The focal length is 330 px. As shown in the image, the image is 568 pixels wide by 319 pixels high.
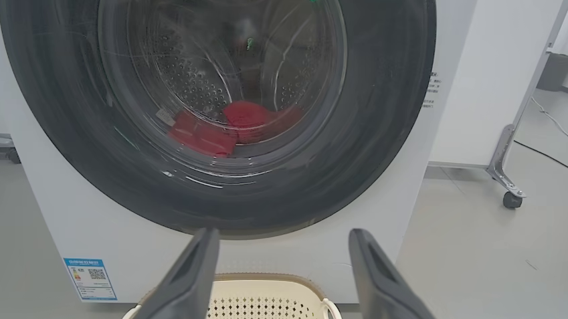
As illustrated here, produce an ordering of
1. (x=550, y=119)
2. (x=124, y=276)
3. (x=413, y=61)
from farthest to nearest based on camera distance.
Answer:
(x=550, y=119) > (x=124, y=276) > (x=413, y=61)

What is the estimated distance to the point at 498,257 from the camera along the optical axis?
0.789 m

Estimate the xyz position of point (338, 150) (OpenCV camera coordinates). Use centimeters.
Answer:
(7.2, -1.1, 43.7)

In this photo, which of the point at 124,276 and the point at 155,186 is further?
the point at 124,276

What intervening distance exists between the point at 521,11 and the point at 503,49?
0.101 metres

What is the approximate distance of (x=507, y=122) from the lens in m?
1.066

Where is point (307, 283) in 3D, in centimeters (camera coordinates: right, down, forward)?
(3.7, 19.6, 49.1)

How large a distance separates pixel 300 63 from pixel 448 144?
2.706ft

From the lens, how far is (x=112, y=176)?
1.414ft

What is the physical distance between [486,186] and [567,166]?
526 mm

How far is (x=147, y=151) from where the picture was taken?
44.6 cm

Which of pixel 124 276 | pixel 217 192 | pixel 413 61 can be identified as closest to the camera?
pixel 413 61

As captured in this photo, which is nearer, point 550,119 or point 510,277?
point 510,277

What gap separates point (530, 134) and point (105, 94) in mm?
1918

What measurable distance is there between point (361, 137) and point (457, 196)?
0.798 metres

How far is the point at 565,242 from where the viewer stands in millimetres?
858

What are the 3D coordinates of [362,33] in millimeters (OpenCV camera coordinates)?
(90, -142, 389)

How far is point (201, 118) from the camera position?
52.5 centimetres

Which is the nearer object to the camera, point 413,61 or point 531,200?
point 413,61

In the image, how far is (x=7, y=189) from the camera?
36.85 inches

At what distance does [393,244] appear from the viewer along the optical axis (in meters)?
0.540

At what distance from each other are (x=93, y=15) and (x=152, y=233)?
30.4cm

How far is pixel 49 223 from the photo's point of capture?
0.499 metres
